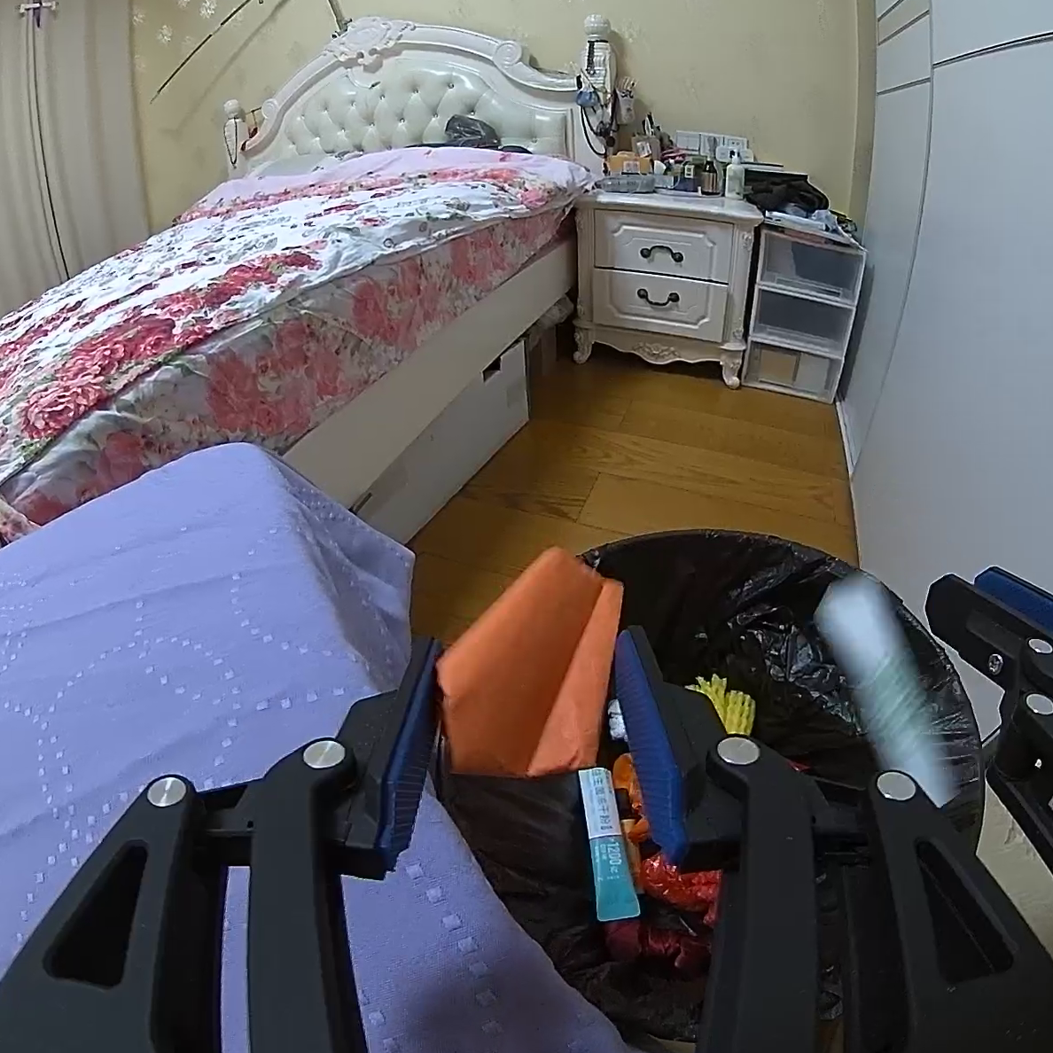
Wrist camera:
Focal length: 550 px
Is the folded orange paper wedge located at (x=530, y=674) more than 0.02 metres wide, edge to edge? Yes
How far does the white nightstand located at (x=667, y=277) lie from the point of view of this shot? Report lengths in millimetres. 1431
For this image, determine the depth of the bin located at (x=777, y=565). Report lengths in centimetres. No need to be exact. 30
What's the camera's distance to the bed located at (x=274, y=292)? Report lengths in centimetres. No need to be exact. 60
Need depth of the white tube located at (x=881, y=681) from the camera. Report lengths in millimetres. 246
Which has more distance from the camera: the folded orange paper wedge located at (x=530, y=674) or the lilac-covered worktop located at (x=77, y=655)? lilac-covered worktop
